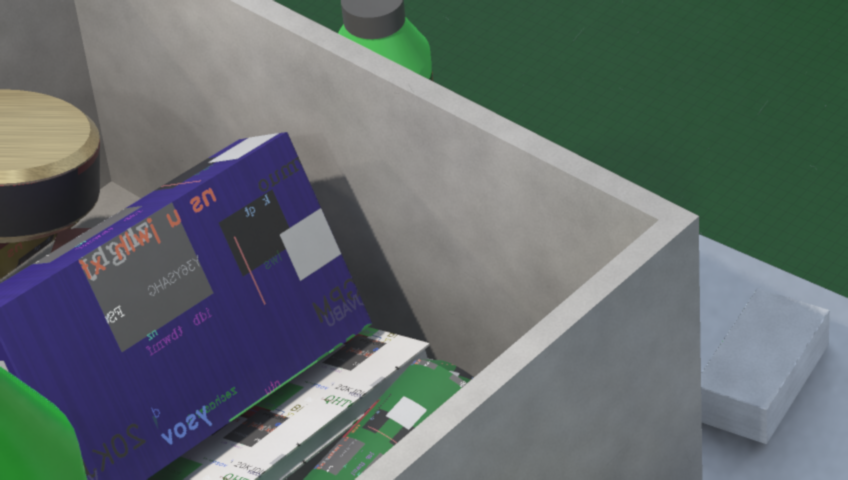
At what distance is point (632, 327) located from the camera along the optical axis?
3.497 feet

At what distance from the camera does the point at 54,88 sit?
131.2 cm

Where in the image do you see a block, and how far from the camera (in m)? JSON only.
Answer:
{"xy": [762, 364], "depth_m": 1.212}

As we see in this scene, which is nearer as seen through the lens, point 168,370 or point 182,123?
point 168,370

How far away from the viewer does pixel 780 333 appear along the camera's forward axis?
4.022ft

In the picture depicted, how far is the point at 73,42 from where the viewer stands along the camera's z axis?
4.292ft

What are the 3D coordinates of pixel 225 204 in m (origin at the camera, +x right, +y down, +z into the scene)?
(-0.084, -0.015, 1.150)

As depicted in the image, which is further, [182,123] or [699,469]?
[182,123]

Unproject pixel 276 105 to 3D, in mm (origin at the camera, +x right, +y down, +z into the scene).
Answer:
(-67, -61, 1221)

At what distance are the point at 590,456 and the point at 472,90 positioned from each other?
5.003 ft

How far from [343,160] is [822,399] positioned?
0.242 m

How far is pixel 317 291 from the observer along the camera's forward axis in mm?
1178

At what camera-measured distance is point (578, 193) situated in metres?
1.097

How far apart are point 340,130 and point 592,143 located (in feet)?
4.391

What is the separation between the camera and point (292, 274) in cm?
117.0

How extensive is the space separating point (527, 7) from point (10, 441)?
184.0 cm

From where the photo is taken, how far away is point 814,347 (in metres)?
1.230

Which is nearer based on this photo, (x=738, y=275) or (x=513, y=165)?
(x=513, y=165)
